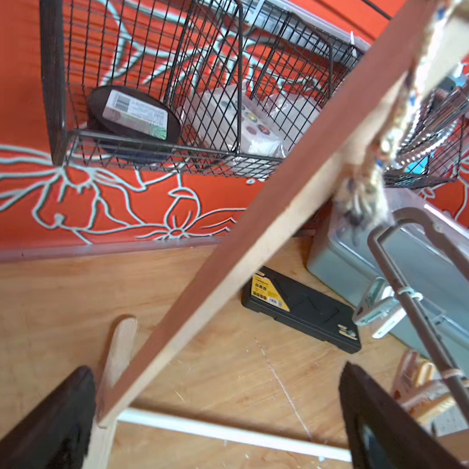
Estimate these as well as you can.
to get to the white rod, which way does the gripper go and how far on each axis Left: 7.8 cm, down: 28.1 cm and forward: 14.8 cm
